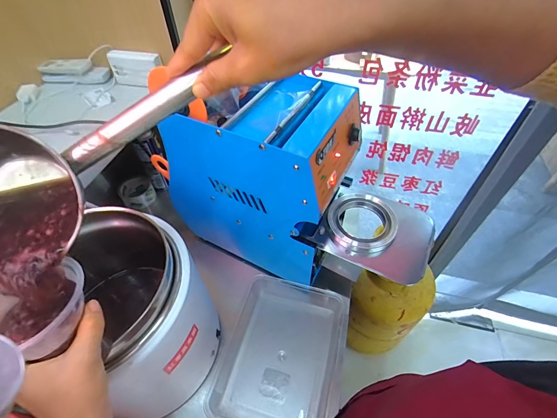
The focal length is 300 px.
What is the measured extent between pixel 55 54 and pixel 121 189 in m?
0.355

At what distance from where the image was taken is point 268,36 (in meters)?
0.171

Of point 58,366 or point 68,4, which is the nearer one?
point 58,366

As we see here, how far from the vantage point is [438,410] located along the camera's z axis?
9.08 inches

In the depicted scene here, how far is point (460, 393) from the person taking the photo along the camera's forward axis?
232mm

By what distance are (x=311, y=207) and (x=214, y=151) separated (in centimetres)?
18.2

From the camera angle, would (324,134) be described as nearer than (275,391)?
Yes

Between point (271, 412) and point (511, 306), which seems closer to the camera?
point (271, 412)

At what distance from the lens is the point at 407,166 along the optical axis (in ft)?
3.058

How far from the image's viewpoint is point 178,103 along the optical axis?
23.9 centimetres

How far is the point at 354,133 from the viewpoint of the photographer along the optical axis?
0.506 m

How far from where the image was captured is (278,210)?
0.501 metres

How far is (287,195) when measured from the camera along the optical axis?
0.465 meters

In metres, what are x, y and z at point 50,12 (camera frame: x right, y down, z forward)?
(-0.522, -0.451, 0.677)

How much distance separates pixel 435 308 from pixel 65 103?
5.635 ft

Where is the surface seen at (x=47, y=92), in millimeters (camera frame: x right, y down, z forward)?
(-542, -274, 694)

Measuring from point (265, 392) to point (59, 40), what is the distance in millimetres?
918

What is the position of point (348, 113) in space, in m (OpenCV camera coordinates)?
(0.116, -0.158, 0.488)

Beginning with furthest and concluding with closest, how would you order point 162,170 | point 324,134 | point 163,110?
1. point 162,170
2. point 324,134
3. point 163,110

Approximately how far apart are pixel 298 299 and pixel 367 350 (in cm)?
69.9

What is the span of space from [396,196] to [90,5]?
1.035 meters

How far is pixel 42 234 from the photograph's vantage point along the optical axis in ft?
0.856

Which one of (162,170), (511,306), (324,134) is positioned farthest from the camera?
(511,306)
